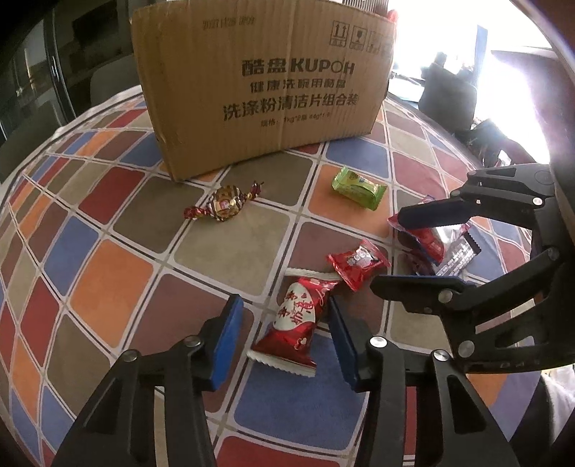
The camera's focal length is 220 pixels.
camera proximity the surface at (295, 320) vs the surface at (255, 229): surface at (295, 320)
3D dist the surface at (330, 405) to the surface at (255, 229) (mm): 124
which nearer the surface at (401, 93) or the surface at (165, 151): surface at (165, 151)
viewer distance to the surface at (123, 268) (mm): 130
